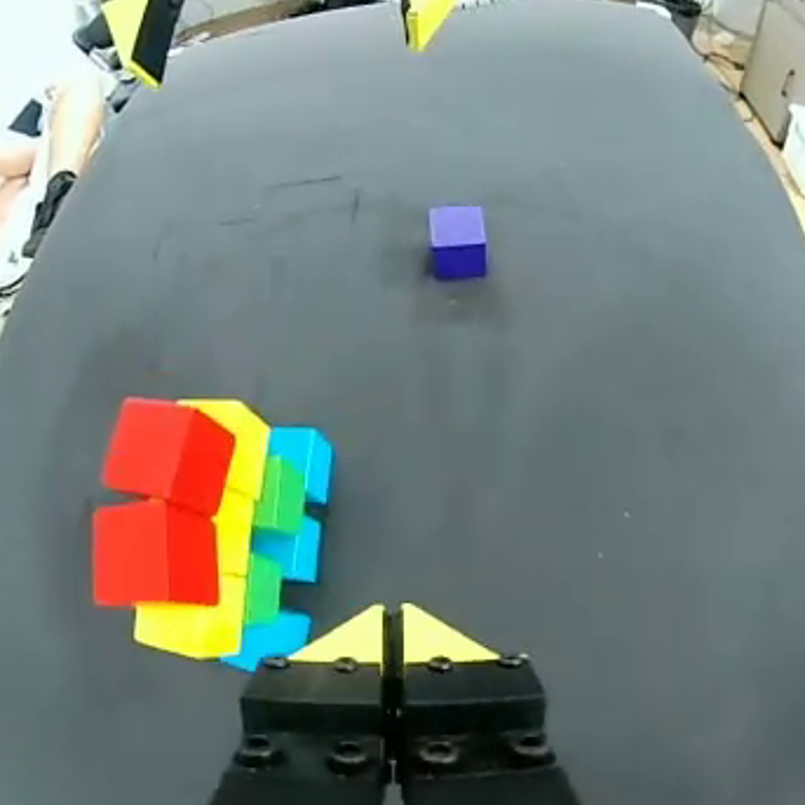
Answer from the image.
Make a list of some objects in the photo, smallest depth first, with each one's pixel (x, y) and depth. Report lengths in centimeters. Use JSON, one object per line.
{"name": "red cube", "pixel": [144, 550], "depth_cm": 13.3}
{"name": "red cube", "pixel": [170, 451], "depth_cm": 13.9}
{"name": "yellow cube", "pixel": [198, 632], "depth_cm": 14.8}
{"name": "yellow cube", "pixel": [233, 522], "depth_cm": 17.4}
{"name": "yellow cube", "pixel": [249, 433], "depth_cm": 18.8}
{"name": "green cube", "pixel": [264, 576], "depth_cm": 19.4}
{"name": "green cube", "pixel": [280, 508], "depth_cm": 19.5}
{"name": "blue cube", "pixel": [289, 632], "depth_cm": 20.7}
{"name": "blue cube", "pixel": [296, 555], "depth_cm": 21.4}
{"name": "blue cube", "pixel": [306, 449], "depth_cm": 23.1}
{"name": "purple cube", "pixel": [456, 233], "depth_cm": 25.9}

